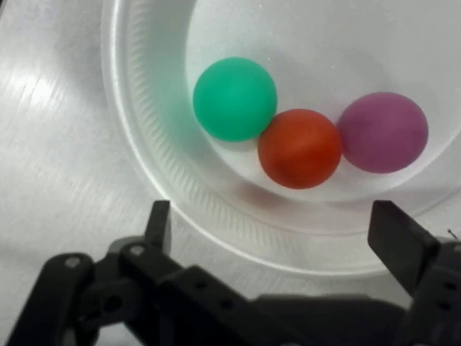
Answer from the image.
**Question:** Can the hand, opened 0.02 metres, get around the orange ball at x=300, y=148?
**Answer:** no

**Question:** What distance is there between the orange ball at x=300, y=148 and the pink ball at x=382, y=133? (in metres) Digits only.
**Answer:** 0.04

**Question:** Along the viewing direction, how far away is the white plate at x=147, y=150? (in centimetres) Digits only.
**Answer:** 19

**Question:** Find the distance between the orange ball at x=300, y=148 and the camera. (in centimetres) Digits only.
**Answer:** 17

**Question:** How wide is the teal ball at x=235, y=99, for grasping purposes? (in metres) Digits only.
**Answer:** 0.04

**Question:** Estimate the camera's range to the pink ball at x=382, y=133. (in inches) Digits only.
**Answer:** 6

